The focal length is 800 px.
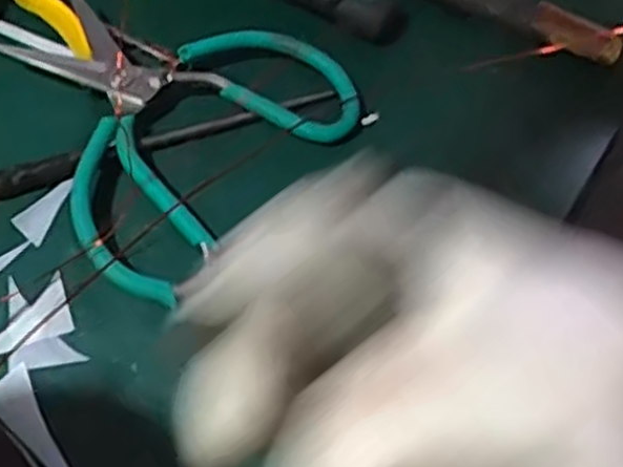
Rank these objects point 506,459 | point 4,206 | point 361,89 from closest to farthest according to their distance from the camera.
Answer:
point 506,459 → point 4,206 → point 361,89

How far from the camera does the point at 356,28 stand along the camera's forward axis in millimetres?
440

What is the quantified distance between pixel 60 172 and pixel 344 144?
14.3cm

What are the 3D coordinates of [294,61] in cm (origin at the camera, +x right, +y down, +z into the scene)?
(-0.9, -9.3, 43.1)

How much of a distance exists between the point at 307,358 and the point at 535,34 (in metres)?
0.359

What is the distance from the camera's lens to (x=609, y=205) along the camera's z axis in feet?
3.795

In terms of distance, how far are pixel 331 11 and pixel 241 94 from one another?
7.7 cm

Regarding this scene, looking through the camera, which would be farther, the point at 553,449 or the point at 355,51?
the point at 355,51

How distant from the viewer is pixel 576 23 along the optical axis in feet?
1.471

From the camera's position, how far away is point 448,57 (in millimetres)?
449

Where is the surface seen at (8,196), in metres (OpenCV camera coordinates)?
(-0.145, -0.018, 0.380)

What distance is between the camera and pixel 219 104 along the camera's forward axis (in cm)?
41.3

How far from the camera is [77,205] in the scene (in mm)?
367

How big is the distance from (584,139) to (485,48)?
7.6 cm

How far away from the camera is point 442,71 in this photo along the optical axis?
447 mm

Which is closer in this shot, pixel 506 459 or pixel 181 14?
pixel 506 459

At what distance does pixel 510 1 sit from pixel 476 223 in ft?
1.149

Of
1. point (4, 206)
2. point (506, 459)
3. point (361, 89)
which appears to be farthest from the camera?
point (361, 89)

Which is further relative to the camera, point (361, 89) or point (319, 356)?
point (361, 89)

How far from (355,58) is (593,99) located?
0.138 m

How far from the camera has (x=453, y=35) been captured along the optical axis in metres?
0.452

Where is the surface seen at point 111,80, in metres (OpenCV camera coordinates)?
(-0.101, -0.078, 0.403)

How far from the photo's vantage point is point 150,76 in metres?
0.404
